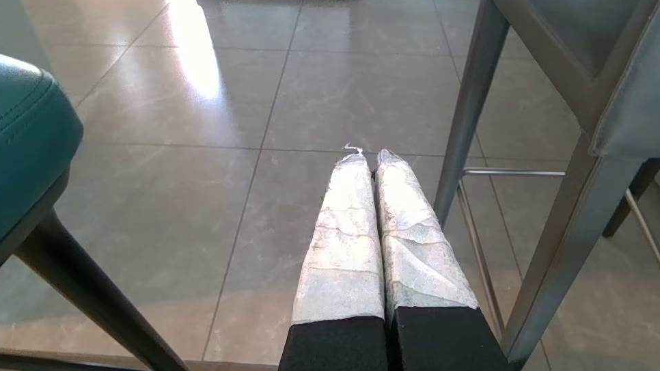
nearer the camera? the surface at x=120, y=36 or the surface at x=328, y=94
the surface at x=328, y=94

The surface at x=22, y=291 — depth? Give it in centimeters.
about 85cm

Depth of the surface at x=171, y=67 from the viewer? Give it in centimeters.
about 149cm

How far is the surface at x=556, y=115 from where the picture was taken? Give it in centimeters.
about 129cm

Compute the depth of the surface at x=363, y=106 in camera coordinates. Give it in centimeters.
about 134cm

